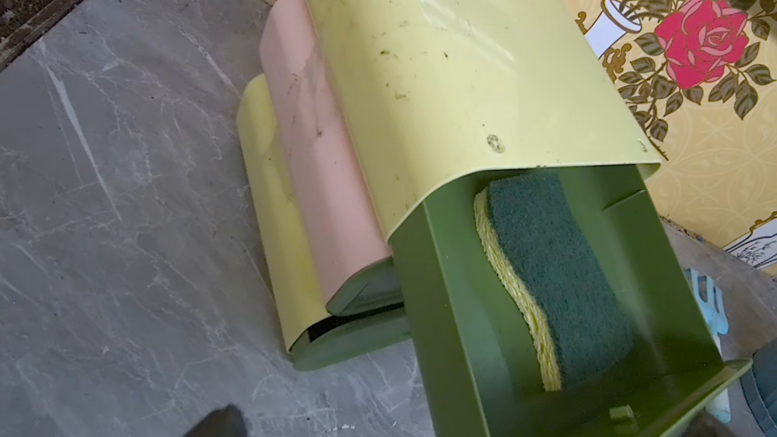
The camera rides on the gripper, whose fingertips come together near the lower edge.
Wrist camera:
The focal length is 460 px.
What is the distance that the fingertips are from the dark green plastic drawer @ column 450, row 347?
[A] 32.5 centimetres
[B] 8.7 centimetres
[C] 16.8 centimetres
B
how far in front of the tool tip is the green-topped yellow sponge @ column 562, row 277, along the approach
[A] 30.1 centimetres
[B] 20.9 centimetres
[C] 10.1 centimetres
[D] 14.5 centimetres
D
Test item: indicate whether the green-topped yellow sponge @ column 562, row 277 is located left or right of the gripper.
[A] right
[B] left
A
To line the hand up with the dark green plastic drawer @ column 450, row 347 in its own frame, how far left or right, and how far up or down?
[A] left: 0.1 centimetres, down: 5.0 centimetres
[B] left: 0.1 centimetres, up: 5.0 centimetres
A
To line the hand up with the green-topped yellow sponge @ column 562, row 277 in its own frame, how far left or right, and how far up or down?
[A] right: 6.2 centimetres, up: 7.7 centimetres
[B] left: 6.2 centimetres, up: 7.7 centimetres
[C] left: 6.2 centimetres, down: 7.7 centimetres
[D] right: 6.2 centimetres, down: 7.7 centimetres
D
